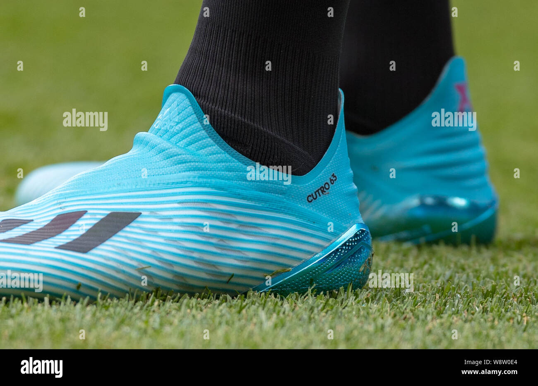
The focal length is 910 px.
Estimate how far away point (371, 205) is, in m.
0.664
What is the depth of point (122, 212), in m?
0.459
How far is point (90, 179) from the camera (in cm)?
47.0
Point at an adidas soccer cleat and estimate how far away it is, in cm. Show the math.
Pixel: (427, 170)
Edge pixels: (414, 241), (451, 59)
Span in the image = sqrt((451 - 414)^2 + (241 - 59)^2) = 186 px
Physical span: about 13.5 cm
Depth = focal length * physical span / span in the image = 910 * 13.5 / 186 = 66.0 cm
